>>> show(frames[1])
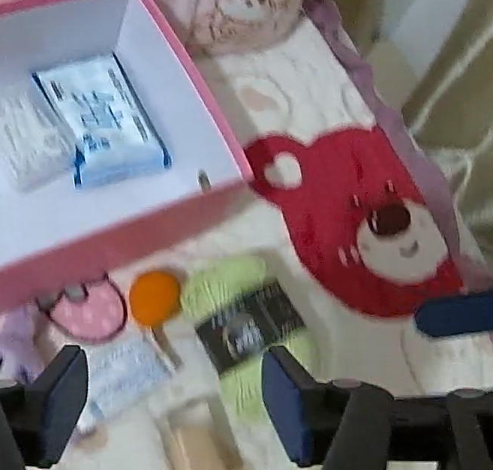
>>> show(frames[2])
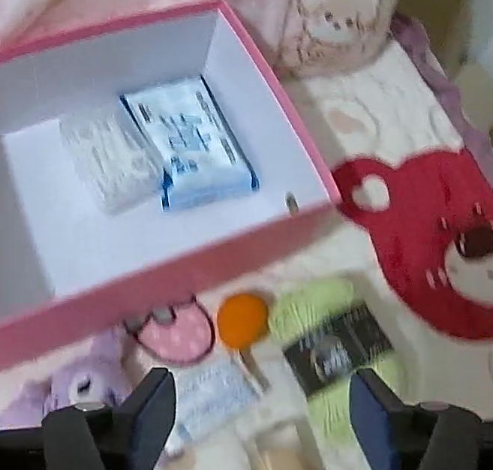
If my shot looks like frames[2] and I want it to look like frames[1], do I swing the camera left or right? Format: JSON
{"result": "right"}
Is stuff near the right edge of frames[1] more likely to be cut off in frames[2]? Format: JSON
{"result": "yes"}
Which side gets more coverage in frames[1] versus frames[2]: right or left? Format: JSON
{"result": "right"}
